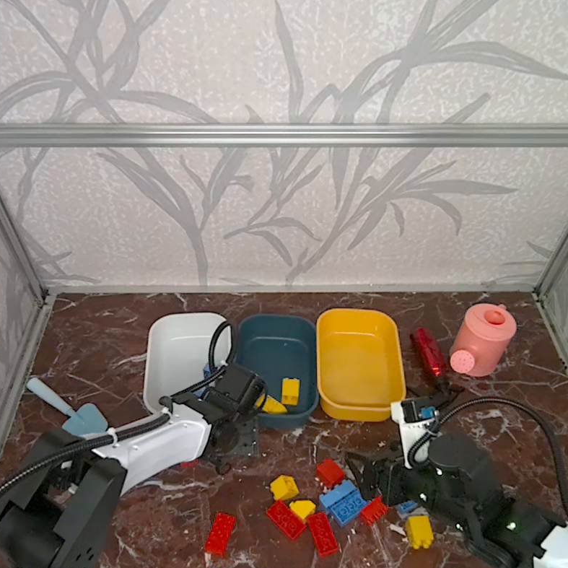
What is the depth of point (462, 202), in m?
1.11
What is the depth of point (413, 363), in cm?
110.1
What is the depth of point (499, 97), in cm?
93.8
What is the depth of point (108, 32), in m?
0.85
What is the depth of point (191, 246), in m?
1.18
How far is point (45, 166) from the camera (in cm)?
102.7
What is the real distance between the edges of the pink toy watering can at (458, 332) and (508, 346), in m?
0.11
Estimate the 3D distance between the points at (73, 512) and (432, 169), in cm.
90.0
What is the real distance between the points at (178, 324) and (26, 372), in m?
0.34
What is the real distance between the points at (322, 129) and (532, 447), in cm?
70.2
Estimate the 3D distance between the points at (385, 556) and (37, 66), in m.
0.99
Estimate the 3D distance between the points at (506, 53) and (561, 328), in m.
0.63
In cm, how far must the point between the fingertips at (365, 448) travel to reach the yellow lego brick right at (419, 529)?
16.6
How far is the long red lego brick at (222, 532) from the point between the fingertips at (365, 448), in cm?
27.0
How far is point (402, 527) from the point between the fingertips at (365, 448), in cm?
17.5
